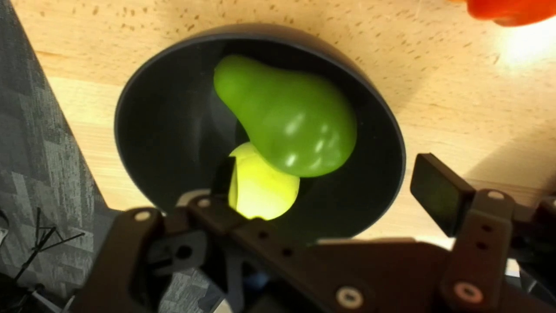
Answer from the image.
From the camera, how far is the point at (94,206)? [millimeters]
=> Depth: 1704 millimeters.
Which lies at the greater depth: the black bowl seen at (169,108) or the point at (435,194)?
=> The black bowl seen at (169,108), I'd say.
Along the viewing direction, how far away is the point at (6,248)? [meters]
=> Around 2.18 meters.
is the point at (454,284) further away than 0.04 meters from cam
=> Yes
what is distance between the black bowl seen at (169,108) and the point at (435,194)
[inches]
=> Somewhere around 7 inches.
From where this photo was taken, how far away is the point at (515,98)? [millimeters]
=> I'd say 198 millimeters.
